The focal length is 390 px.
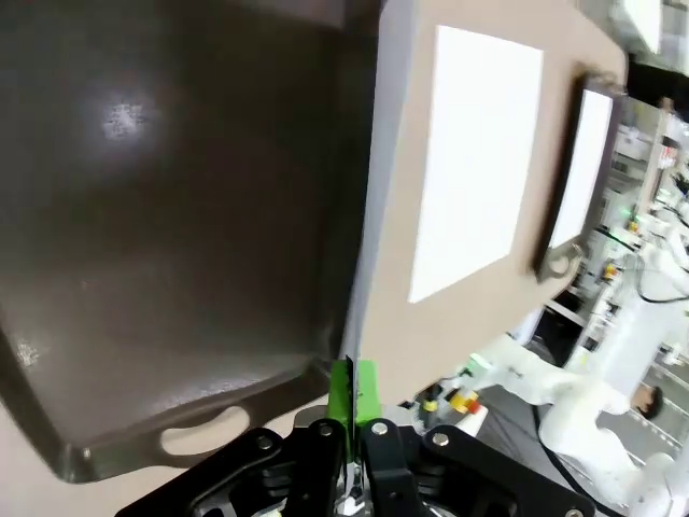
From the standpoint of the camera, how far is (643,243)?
6.434 feet

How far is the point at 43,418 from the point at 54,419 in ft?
0.036

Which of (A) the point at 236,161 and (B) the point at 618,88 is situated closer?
(A) the point at 236,161

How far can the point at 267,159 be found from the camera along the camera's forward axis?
24.5 cm

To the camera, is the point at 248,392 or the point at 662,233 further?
the point at 662,233

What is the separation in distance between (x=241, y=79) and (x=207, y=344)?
190 millimetres

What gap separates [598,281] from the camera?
2.162 metres

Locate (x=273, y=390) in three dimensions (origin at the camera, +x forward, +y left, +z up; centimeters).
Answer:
(35.1, 6.6, -12.0)

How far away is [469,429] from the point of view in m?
1.171

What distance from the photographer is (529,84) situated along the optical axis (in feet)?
1.321

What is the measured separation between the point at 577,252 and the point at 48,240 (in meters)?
0.908

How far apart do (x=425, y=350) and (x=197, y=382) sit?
32.5 centimetres

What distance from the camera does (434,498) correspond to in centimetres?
9.8

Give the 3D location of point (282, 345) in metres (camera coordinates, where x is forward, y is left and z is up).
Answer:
(0.332, 0.054, -0.072)

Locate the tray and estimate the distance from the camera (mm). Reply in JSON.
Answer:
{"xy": [160, 215], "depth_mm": 216}

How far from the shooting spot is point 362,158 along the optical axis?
0.269 meters

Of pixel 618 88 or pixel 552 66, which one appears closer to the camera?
pixel 552 66

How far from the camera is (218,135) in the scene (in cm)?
21.6
